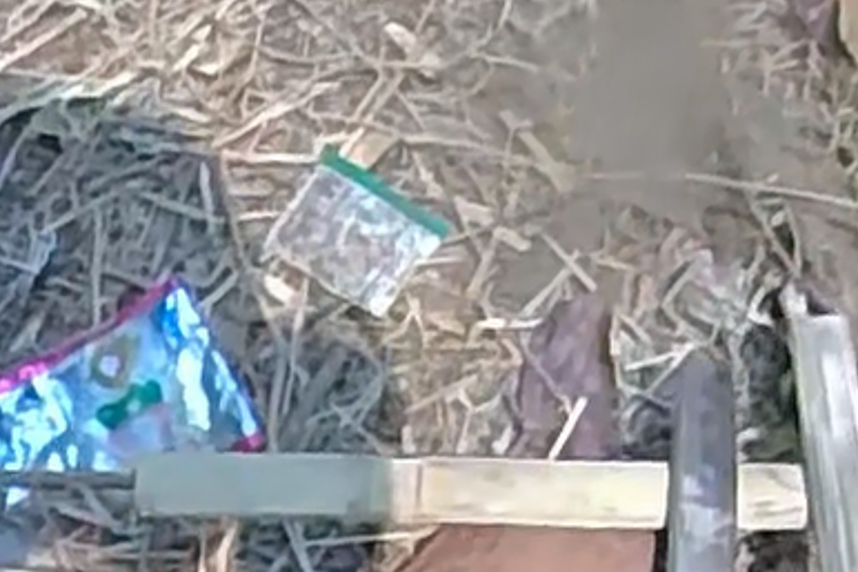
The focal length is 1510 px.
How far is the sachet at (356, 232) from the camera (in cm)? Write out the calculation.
Edges: (293, 196), (412, 275)
Physical size ≈ 5.5 cm
Apparent size = √((412 − 293)² + (275 − 196)²) = 143 px
Distance = focal length × physical size / apparent size = 1510 × 5.5 / 143 = 58.1 cm
